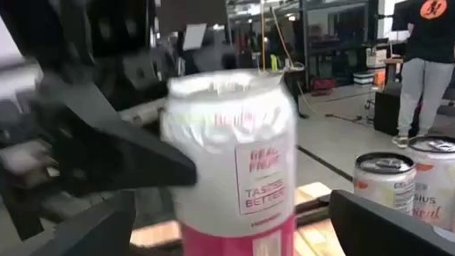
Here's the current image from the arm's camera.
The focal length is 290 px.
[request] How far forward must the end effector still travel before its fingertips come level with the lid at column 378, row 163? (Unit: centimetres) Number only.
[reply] 18.2
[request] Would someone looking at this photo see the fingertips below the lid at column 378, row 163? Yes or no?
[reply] Yes.
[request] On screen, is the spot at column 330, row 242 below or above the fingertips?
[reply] Below.
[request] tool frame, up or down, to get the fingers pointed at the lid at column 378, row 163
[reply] down
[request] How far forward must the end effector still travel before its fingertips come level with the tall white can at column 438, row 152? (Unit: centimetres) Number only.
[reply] 18.9
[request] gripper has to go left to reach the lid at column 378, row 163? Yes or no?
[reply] No.
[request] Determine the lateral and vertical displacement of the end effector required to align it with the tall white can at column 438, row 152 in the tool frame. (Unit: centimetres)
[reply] right 23.1, down 4.7
